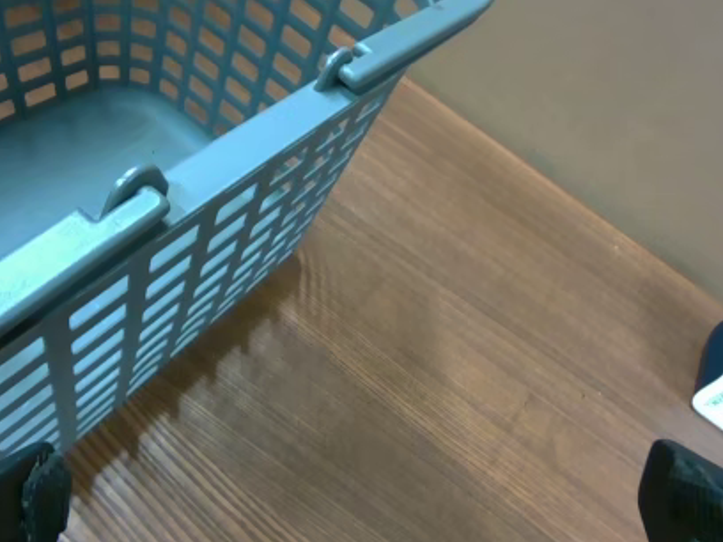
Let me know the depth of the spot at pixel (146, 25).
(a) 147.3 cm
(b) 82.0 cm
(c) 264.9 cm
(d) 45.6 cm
d
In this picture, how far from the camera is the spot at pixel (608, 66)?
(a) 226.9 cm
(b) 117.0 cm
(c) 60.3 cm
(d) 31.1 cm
c
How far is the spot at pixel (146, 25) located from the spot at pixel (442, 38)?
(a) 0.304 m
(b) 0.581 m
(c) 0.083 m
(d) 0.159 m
a
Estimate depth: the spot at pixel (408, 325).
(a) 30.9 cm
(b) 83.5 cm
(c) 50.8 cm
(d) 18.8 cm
c
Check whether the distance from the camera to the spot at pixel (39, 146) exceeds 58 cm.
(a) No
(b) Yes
a
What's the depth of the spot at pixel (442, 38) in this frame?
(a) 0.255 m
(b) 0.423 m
a
